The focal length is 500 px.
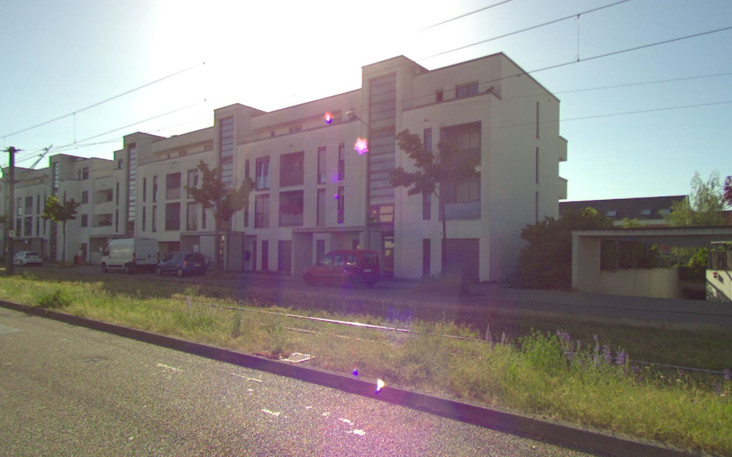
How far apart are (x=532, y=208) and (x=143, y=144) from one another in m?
38.0

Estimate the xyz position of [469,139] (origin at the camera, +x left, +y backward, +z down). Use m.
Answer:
(-5.91, -29.04, -4.95)

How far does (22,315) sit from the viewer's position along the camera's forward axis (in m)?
10.7

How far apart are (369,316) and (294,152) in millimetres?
25228

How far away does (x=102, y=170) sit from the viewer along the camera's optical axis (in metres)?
58.9

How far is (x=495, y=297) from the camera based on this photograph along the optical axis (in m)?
19.1

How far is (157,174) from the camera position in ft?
153

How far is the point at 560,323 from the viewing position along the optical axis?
11.2 metres

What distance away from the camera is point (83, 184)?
194ft

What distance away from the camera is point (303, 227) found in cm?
3463

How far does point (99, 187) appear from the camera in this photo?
57.5 meters

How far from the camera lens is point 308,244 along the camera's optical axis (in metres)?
31.6

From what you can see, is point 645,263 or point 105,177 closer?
point 645,263

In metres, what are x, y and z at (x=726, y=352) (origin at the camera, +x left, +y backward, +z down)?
(-5.47, -7.84, 1.84)

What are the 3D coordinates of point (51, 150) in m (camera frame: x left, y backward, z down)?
(18.34, -28.11, -4.44)

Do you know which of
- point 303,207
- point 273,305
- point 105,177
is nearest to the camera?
point 273,305

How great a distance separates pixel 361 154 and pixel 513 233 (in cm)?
1033

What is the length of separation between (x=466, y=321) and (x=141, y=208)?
44333 millimetres

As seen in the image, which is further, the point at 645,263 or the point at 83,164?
the point at 83,164

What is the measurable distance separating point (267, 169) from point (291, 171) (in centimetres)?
207

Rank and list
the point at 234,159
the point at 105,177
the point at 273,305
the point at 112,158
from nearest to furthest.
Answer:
the point at 273,305, the point at 234,159, the point at 112,158, the point at 105,177

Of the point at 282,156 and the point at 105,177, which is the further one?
the point at 105,177

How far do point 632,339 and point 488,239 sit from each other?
704 inches
